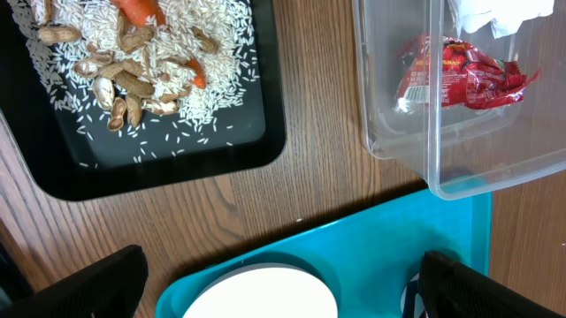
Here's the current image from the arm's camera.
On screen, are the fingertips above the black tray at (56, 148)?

No.

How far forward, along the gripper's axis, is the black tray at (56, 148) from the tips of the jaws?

About 13.6cm.

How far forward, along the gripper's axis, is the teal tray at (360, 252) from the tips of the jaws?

About 19.2cm.

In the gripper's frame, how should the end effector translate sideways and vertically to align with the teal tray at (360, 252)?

You'd move 9.2cm right and 18.1cm down.

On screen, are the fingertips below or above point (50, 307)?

In the picture, the fingertips are above point (50, 307).

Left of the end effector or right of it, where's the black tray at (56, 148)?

It's left for the black tray at (56, 148).

